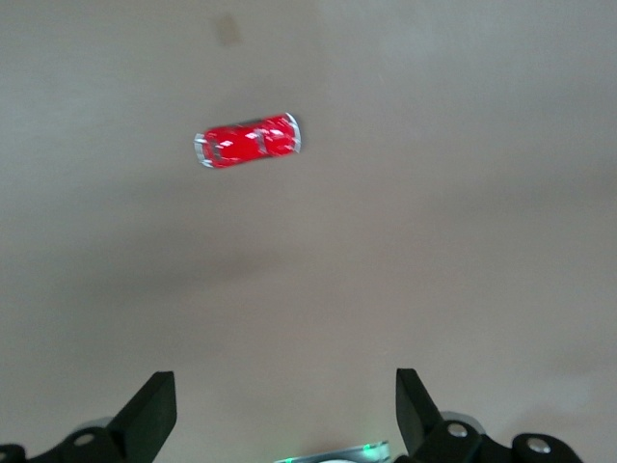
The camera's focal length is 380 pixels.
Measured end to end, the red beetle toy near (248, 141) is approximately 13 centimetres.
The real-world width of the red beetle toy near (248, 141) is close to 4 centimetres.
